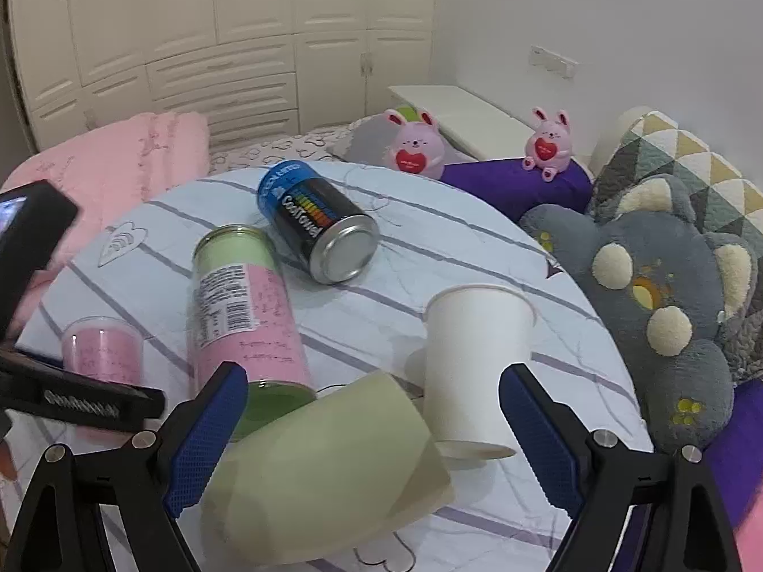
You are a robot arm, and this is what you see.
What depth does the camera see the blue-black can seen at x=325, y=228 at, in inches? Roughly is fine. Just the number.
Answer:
10
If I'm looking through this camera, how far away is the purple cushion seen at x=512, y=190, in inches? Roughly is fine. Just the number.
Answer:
27
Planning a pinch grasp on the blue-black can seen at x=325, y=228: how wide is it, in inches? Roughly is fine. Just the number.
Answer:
2
